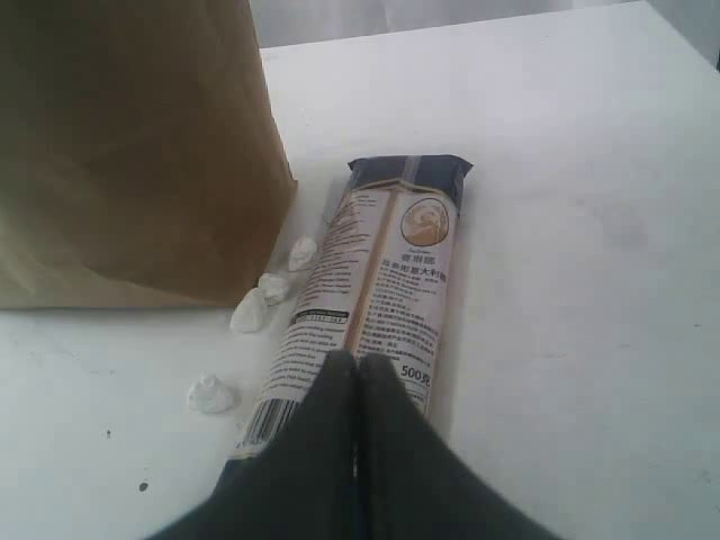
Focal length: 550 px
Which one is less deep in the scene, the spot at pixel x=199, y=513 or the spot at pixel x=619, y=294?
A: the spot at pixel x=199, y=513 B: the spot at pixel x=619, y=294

A: the spot at pixel x=199, y=513

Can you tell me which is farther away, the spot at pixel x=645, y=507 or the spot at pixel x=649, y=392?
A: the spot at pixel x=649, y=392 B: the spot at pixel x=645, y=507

A: the spot at pixel x=649, y=392

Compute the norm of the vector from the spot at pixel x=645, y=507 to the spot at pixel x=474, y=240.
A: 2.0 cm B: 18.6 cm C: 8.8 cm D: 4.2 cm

B: 18.6 cm

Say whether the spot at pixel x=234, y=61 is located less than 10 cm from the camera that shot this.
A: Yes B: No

B: No

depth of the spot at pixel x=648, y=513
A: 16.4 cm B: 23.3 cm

B: 23.3 cm

